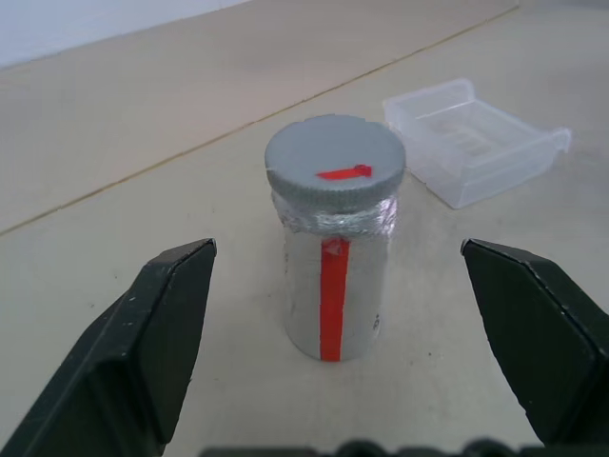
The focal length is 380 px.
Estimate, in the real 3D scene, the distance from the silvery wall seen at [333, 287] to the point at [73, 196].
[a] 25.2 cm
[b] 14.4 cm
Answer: [a] 25.2 cm
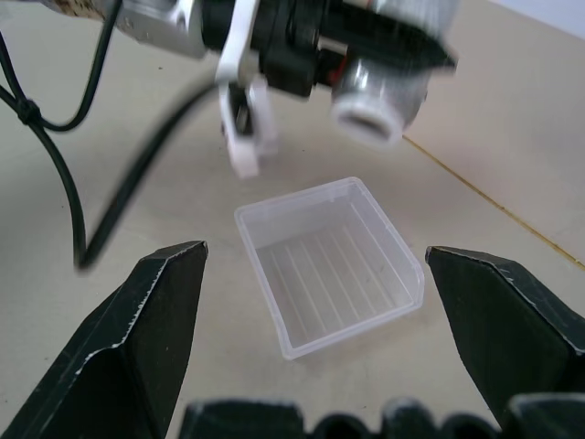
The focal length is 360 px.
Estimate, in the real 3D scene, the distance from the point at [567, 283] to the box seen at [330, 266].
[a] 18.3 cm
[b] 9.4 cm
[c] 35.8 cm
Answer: [a] 18.3 cm
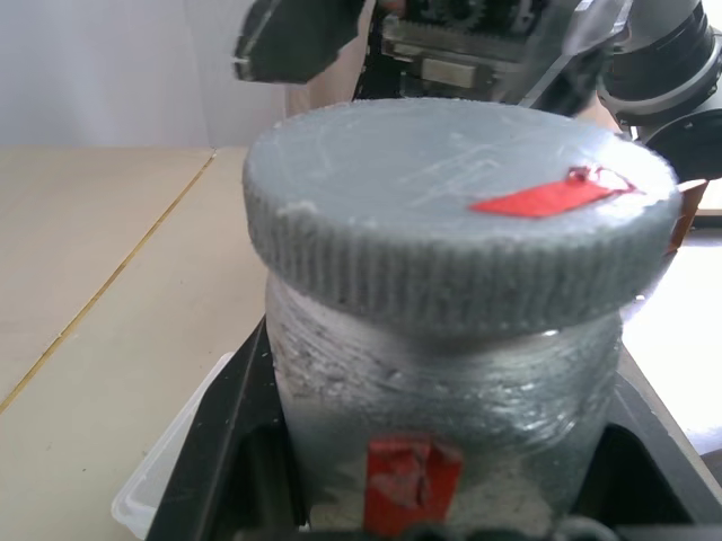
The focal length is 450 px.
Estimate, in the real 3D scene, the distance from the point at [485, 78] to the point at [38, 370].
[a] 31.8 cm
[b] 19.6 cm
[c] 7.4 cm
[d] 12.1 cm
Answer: [a] 31.8 cm
